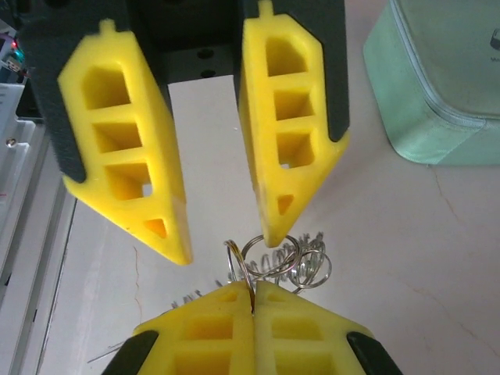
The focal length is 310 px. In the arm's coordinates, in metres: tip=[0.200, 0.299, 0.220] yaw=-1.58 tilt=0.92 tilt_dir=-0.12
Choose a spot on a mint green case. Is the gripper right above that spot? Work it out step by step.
Mint green case: pixel (433, 51)
Going straight down, the gripper lands at: (219, 320)
Offset right in the picture ≈ 0.220 m
Offset up in the picture ≈ 0.271 m
Picture right, in the arm's axes = (cos(yaw), sin(yaw)) = (cos(-1.58), sin(-1.58)) = (-0.009, -1.000)
Picture up, in the arm's axes = (-sin(yaw), cos(yaw)) = (1.000, -0.009)
Move = offset right * picture right + offset up * picture up = 0.220 * (-0.009, -1.000) + 0.271 * (1.000, -0.009) = (0.269, -0.222) m
Target = tip + move = (0.200, 0.299) + (0.269, -0.222) = (0.469, 0.077) m
Distance to move = sqrt(0.269^2 + (-0.222)^2) = 0.349 m
Lined up (within 0.02 m)? 0.349 >= 0.02, so no
